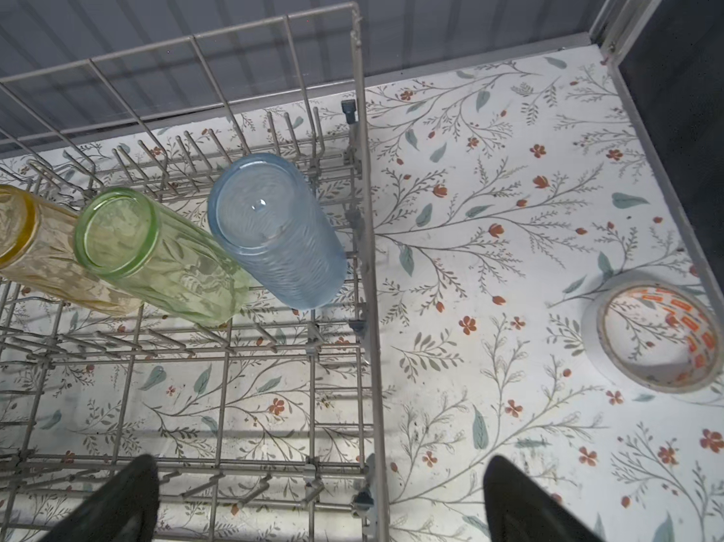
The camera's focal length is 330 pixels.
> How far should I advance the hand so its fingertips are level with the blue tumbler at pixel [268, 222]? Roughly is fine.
About 14 cm
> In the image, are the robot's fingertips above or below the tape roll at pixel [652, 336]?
Below
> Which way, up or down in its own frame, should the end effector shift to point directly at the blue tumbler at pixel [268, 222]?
Up
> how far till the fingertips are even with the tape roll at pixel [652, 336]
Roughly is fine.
About 18 cm
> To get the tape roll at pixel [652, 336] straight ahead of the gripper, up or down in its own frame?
Down
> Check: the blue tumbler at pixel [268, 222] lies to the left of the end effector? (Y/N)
Y
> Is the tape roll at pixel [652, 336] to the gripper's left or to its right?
Right
